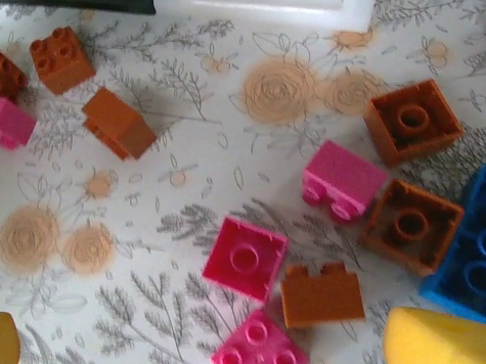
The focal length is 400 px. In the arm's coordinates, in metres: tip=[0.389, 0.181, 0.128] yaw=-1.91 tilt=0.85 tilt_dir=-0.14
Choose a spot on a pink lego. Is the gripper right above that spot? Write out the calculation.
Pink lego: at (260, 360)
Spot straight below the gripper: (244, 334)
Error right in the picture ≈ 0.006 m
Error up in the picture ≈ -0.011 m
Picture right, in the arm's axes = (cos(yaw), sin(yaw)) = (cos(-1.91), sin(-1.91)) = (-0.333, -0.943)
Picture up, in the arm's axes = (-sin(yaw), cos(yaw)) = (0.943, -0.333)
Move = error right * picture right + error up * picture up = 0.006 * (-0.333, -0.943) + (-0.011) * (0.943, -0.333) = (-0.012, -0.002) m
New position = tip + move = (0.389, 0.181) + (-0.012, -0.002) = (0.377, 0.179) m
Length of the move = sqrt((-0.012)^2 + (-0.002)^2) = 0.012 m
Lined up (within 0.02 m)? 0.012 < 0.02, so yes
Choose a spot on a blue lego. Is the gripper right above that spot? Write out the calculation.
Blue lego: at (474, 285)
Spot straight below the gripper: (244, 334)
Error right in the picture ≈ 0.097 m
Error up in the picture ≈ 0.017 m
Picture right, in the arm's axes = (cos(yaw), sin(yaw)) = (cos(-1.91), sin(-1.91)) = (-0.333, -0.943)
Picture up, in the arm's axes = (-sin(yaw), cos(yaw)) = (0.943, -0.333)
Move = error right * picture right + error up * picture up = 0.097 * (-0.333, -0.943) + 0.017 * (0.943, -0.333) = (-0.016, -0.097) m
New position = tip + move = (0.389, 0.181) + (-0.016, -0.097) = (0.373, 0.084) m
Length of the move = sqrt((-0.016)^2 + (-0.097)^2) = 0.098 m
Lined up (within 0.02 m)? 0.098 >= 0.02, so no
